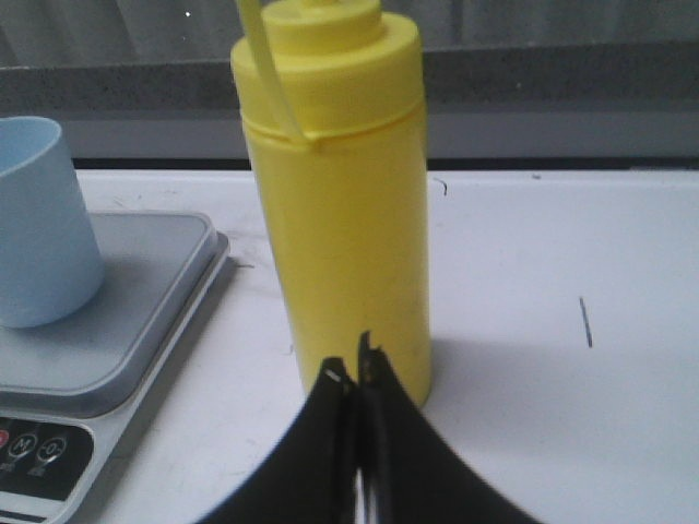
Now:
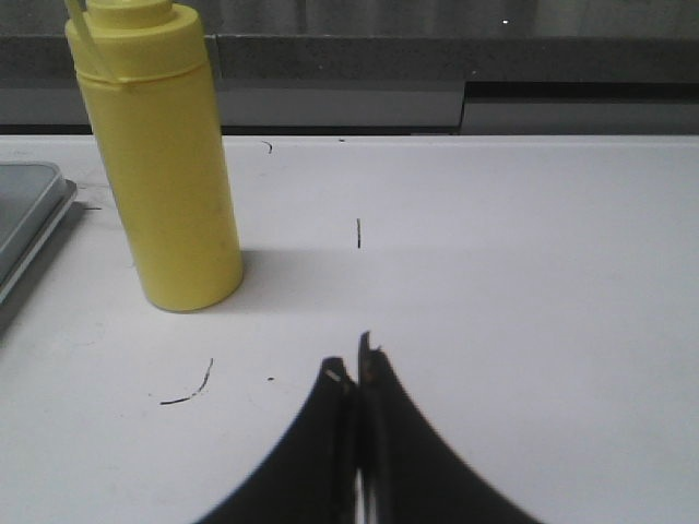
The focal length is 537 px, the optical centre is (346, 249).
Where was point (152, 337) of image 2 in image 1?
hidden
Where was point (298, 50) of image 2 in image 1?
[491, 66]
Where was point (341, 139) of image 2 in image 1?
[535, 175]
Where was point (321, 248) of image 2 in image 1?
[536, 339]
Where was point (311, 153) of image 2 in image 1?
[499, 194]
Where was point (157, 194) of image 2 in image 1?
[341, 293]
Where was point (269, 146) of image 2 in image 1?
[443, 186]
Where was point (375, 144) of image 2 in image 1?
[584, 182]
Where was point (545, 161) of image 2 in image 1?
out of view
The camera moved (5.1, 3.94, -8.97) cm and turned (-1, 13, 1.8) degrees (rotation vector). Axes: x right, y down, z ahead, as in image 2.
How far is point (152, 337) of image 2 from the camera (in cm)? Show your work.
Match in image 1: hidden, so can't triangulate
Estimated depth ~ 30.9 cm
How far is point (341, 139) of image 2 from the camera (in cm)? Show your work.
Match in image 1: (535, 175)
Lens distortion: small
Corrected for the turn = (535, 175) rotated by (1, -13, -1.8) degrees = (404, 166)
Disparity in x = 404 - 341 = 63 px
Pixels from centre = 404 - 346 = 58 px
Depth = (focal length * move right - pixels from centre * move ahead) / disparity = (537 * 5.1 - 58 * (-8.97)) / 63 = (2738.7 - (-520.26)) / 63 = 3258.96 / 63 = 51.7 cm
